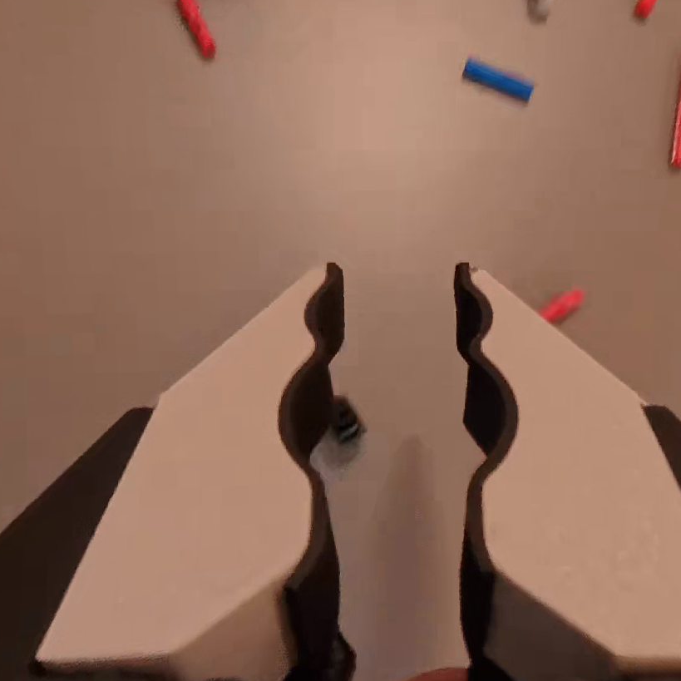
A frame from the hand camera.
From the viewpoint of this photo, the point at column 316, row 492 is 8.1 cm away.
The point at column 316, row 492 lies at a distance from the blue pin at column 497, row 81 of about 17.9 cm.
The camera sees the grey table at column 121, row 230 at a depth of 20.1 cm.
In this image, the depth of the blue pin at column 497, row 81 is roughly 21.6 cm.
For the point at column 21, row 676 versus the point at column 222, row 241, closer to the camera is the point at column 21, row 676.
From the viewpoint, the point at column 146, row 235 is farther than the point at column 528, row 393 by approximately 10.7 cm.
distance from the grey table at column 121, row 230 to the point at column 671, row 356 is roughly 16.9 cm
